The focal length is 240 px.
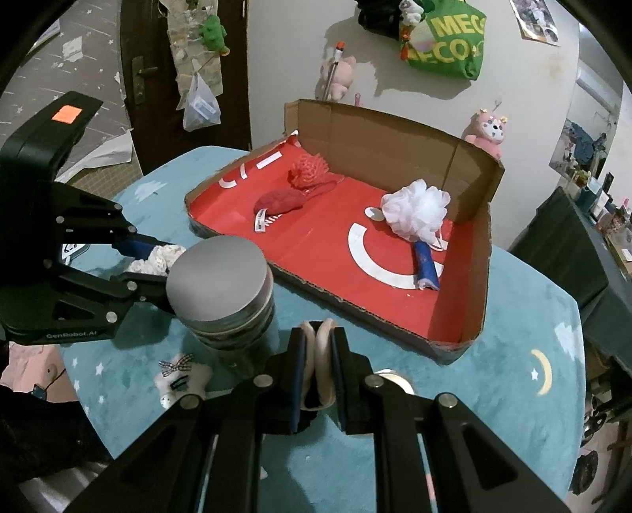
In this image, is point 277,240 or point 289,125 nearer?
point 277,240

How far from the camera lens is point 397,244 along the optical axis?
315 mm

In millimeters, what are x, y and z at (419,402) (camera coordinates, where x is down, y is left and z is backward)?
(43, -34, -67)

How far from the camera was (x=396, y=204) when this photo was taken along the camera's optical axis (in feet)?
0.98

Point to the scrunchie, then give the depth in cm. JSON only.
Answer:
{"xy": [160, 257], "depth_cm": 14.2}

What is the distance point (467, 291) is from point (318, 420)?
204mm

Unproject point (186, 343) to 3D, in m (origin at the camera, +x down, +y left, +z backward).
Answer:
(0.072, 0.134, -0.215)

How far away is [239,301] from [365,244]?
231mm

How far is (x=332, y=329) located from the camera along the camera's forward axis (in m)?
0.11

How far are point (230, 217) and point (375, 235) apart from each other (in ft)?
0.67

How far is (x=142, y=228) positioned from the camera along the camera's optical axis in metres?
0.33

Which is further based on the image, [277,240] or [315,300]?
[277,240]

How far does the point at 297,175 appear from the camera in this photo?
366 mm

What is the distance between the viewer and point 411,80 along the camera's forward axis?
76.4cm

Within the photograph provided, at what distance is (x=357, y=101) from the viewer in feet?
3.03

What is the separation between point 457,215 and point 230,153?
511 millimetres

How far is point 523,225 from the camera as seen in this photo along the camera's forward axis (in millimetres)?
883

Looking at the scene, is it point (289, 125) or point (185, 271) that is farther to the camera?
point (289, 125)

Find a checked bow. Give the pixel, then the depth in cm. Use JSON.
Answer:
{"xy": [175, 367], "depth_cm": 18.6}
